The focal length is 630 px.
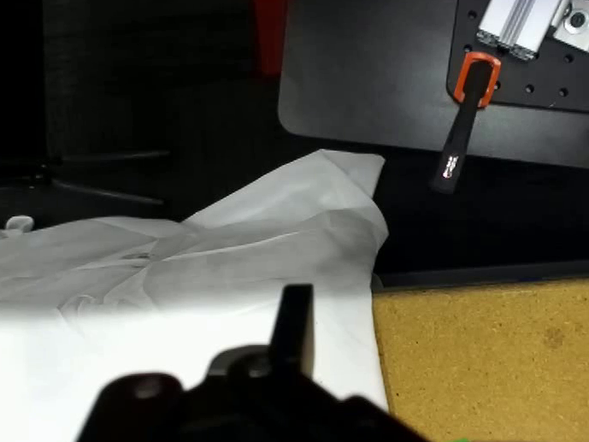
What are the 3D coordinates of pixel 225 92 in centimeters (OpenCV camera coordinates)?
(-15.5, -29.3, 147.0)

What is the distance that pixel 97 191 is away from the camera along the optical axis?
1.52m

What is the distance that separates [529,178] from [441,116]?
0.84m

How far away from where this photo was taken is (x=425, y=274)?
0.68 m

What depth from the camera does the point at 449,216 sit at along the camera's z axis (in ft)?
4.38

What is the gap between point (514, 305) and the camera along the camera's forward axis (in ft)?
1.90

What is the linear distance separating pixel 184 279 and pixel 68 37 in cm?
107.3

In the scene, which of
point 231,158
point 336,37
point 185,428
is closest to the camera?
point 185,428

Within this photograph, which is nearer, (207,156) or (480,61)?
(480,61)

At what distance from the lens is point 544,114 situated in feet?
1.62

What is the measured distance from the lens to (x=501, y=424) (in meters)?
0.59

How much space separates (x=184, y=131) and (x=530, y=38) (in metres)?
1.13

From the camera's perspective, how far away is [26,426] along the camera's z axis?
0.72 metres

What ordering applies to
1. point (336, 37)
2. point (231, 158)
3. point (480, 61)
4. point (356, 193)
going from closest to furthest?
point (480, 61) < point (336, 37) < point (356, 193) < point (231, 158)

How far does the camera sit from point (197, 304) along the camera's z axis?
2.153 ft

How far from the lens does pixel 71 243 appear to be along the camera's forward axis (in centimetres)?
121.2

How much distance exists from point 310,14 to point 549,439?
0.46m

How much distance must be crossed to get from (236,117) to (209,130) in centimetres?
7.3

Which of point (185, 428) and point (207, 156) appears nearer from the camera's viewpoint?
point (185, 428)

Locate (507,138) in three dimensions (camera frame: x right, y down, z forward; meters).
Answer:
(0.177, -0.069, 0.507)

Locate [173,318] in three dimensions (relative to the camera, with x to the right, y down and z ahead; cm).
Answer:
(-12.2, 10.0, 66.1)

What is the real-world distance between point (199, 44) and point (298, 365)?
1.44 metres
